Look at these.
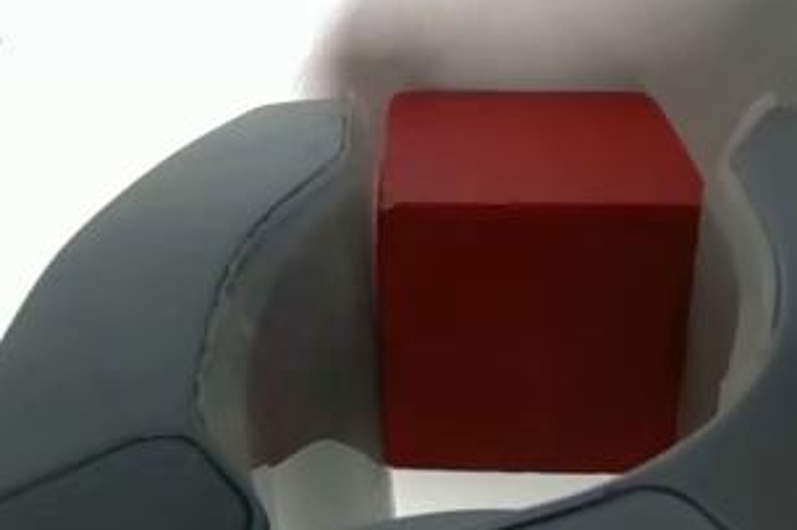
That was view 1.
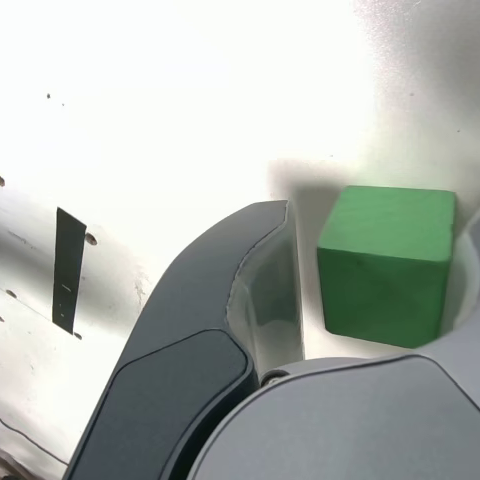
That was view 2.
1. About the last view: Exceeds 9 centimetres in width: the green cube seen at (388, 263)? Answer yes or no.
no
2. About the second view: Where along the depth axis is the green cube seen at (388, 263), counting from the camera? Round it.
about 11 centimetres
